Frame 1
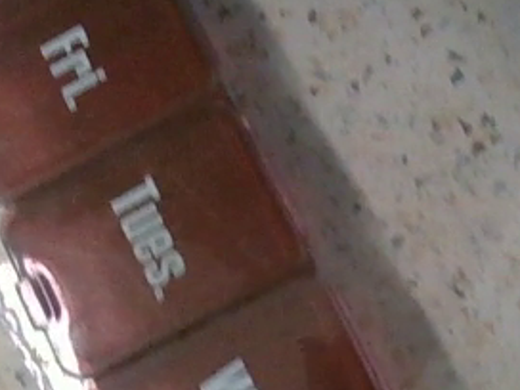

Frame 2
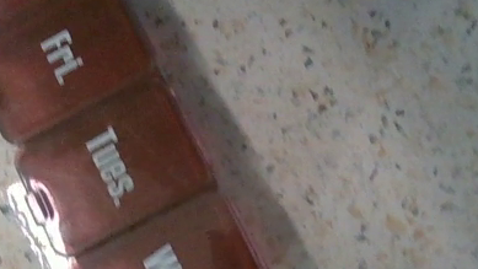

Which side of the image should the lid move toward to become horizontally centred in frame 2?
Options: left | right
right
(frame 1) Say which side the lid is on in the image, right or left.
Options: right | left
left
